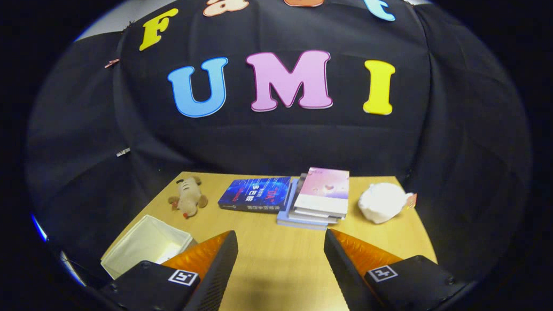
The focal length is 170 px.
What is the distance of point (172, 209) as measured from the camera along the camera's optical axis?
65.3 centimetres

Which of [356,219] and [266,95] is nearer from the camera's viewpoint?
[356,219]

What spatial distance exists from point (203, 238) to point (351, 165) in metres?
0.767

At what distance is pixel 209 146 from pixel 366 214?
825mm

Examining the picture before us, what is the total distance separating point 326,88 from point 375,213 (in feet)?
1.918

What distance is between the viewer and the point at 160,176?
3.381 ft

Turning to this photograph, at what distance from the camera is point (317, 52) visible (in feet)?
1.964

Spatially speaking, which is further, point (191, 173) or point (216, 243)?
point (191, 173)

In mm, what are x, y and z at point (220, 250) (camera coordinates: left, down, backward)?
(41, 78, -104)

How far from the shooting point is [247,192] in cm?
66.1

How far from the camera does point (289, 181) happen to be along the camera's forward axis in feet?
2.205

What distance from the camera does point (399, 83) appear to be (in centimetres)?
59.6

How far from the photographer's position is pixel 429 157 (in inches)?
25.88

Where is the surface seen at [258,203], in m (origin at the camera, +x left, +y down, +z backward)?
(0.064, 0.189, -0.584)

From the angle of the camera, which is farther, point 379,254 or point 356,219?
point 356,219

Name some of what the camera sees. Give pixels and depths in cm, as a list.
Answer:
- dark blue book [255, 193]: 64.1 cm
- wooden table [277, 287]: 31.7 cm
- small brown plush toy [188, 196]: 64.6 cm
- cream fabric storage box [146, 244]: 34.8 cm

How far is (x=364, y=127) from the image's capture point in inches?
28.85

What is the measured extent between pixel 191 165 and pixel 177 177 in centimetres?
12.3
